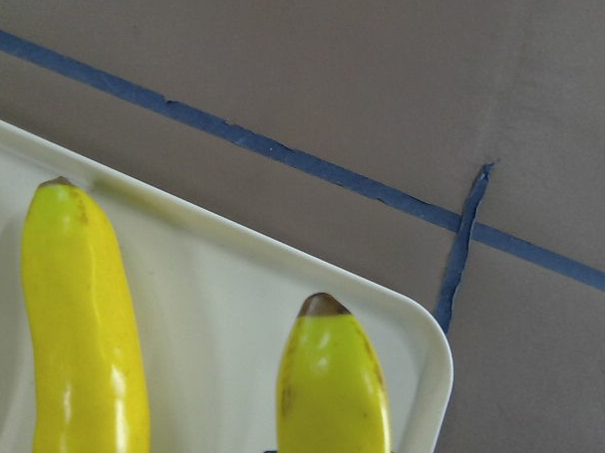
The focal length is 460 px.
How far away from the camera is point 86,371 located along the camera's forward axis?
16.8cm

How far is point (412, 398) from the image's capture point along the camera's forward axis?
8.54 inches

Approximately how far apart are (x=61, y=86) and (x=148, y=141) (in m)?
0.05

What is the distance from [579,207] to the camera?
25.7 centimetres

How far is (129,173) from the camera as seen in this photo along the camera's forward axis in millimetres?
222

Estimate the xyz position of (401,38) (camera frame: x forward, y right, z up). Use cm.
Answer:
(26.0, 5.5, 10.5)

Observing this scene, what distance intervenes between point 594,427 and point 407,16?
239mm

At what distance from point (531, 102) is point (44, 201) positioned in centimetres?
25.5

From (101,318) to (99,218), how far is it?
4.2 centimetres

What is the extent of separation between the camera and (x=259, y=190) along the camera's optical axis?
230 mm

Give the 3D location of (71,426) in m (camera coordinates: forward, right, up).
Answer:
(0.164, -0.083, -0.072)

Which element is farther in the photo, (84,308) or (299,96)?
(299,96)

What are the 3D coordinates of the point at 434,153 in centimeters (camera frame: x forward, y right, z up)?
(24.9, 7.0, 3.9)

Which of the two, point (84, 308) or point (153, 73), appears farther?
point (153, 73)

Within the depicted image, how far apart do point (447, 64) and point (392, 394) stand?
0.591ft

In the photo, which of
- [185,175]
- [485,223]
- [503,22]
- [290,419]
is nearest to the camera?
[290,419]

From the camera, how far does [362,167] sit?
0.792 ft

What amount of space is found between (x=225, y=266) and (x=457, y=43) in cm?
18.2

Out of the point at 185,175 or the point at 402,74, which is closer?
the point at 185,175

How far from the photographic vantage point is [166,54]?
23.7 centimetres

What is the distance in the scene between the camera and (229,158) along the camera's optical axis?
9.09 inches

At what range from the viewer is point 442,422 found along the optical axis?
222 mm

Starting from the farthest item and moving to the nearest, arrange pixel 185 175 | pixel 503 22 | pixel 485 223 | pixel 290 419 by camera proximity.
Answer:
pixel 503 22 → pixel 485 223 → pixel 185 175 → pixel 290 419
